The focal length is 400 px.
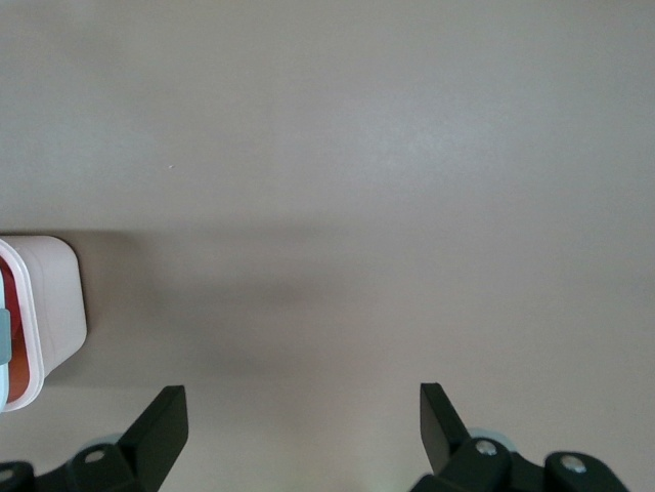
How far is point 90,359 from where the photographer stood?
66.0 cm

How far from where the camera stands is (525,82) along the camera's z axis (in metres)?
0.542

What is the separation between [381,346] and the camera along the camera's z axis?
0.624 m

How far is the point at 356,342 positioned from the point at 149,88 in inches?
19.33

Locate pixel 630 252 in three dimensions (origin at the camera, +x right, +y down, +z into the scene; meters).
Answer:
(0.441, 0.007, 0.575)

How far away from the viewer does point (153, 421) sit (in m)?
0.128

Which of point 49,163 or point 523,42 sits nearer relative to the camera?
point 523,42

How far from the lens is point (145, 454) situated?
11.9 cm

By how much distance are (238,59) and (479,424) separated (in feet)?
2.206

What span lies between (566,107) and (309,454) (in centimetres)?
66.6

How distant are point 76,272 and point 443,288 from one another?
570 millimetres

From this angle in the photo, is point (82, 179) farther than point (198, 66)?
Yes

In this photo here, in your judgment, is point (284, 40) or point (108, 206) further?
point (108, 206)

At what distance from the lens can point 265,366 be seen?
25.27 inches

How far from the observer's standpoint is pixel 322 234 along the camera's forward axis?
0.597 m

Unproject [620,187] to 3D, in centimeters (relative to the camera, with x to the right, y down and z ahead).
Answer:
(41.4, -8.6, 55.9)

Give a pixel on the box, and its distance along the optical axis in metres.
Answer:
[41, 318], 0.519 metres

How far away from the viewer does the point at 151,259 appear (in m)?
0.621
